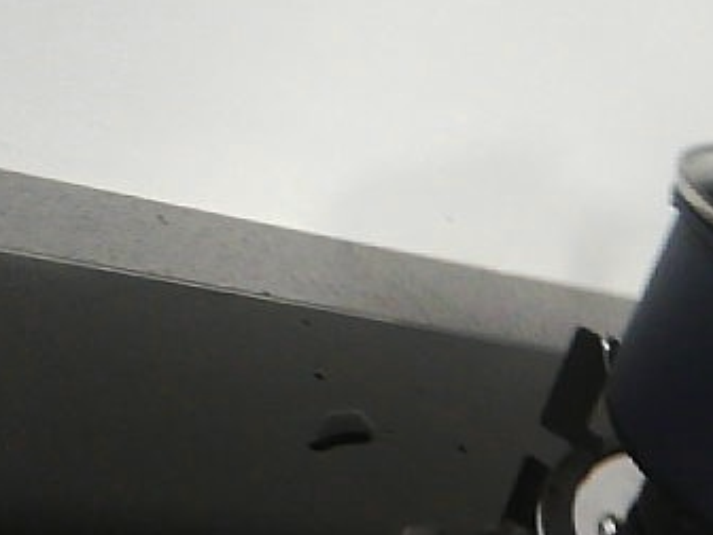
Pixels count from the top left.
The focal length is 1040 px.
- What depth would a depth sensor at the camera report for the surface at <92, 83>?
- Roughly 55.1 cm from the viewpoint.
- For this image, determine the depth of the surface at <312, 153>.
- About 57.4 cm.
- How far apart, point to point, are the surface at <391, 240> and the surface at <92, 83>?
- roughly 17.7 cm
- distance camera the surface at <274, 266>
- Maybe 54.9 cm.
